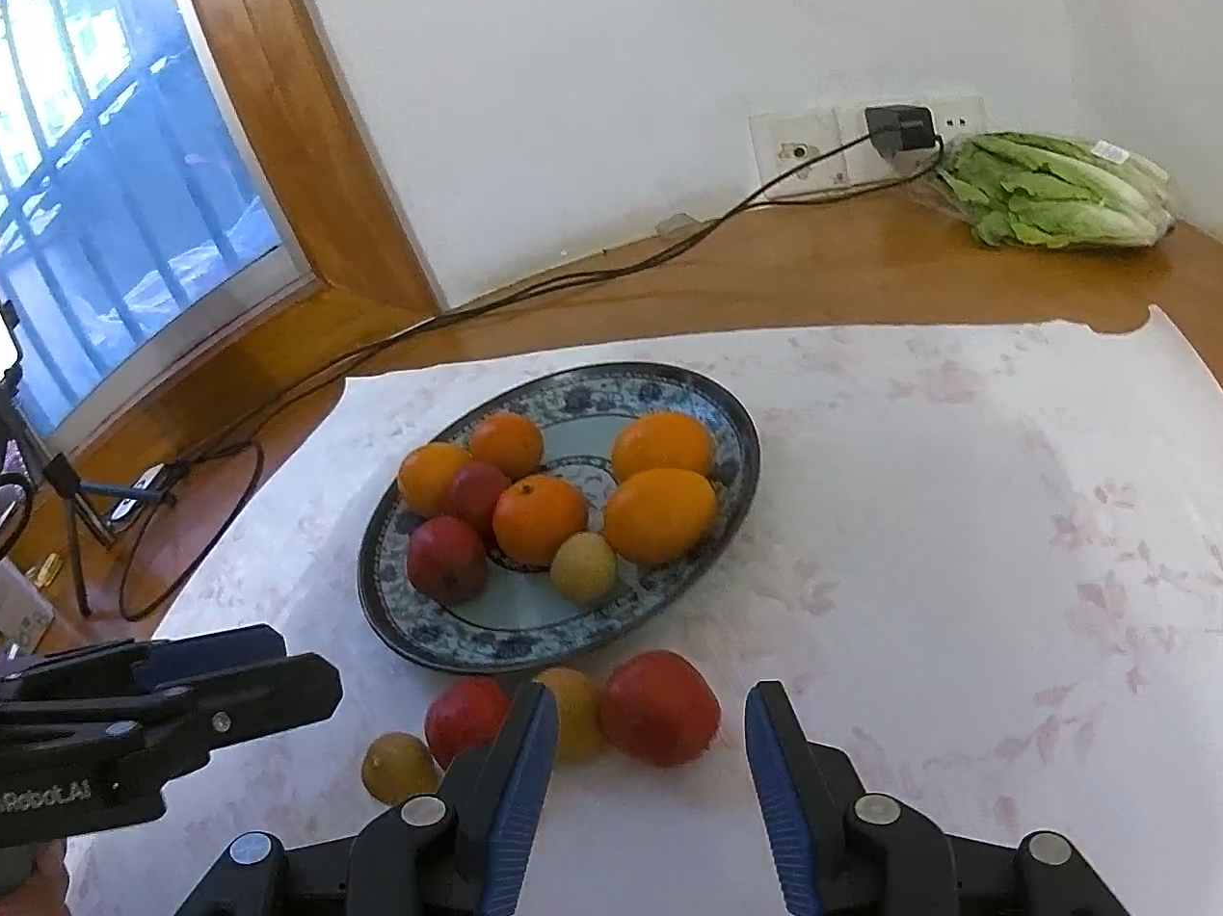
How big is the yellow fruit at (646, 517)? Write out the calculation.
Actual span ≈ 3.8 cm
Opposite edges: (604, 517), (715, 517)
Span in the image = 715 - 604 = 111 px
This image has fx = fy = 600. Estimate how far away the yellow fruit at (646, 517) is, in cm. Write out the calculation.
Depth = focal length × actual span / span in the image = 600 × 3.8 / 111 = 20.5 cm
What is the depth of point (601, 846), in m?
0.154
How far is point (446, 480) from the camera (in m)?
0.246
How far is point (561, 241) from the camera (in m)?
0.510
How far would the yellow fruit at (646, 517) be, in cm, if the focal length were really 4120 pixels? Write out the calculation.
Depth = focal length × actual span / span in the image = 4120 × 3.8 / 111 = 141.0 cm
